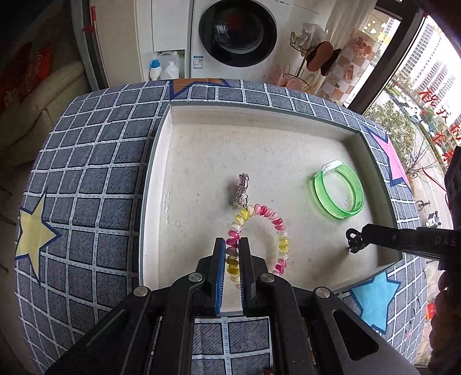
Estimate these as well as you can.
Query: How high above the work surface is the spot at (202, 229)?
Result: Approx. 0mm
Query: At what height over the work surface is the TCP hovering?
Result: Approx. 29mm
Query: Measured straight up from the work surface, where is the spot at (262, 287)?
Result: Approx. 80mm
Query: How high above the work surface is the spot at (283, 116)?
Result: Approx. 24mm
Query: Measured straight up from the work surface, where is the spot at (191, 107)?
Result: Approx. 28mm
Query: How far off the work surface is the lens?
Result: Approx. 161mm
